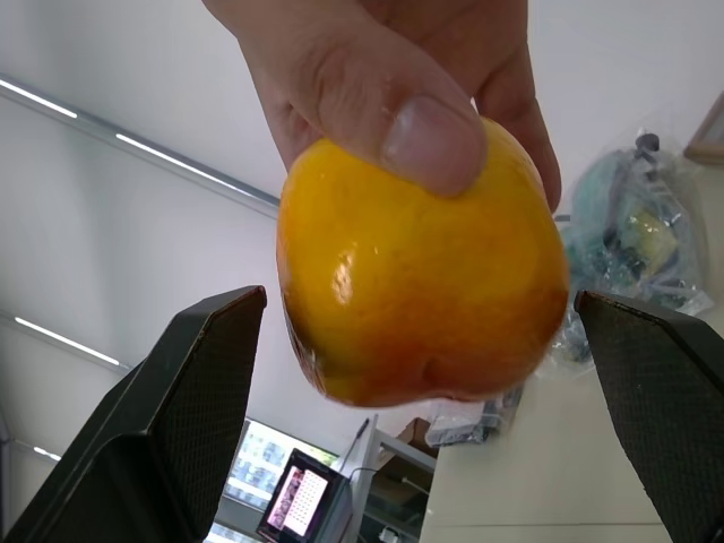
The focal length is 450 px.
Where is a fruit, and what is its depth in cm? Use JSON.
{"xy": [422, 255], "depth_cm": 7.6}
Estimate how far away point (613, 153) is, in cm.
49.7
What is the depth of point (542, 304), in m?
0.084
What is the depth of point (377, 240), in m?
0.077
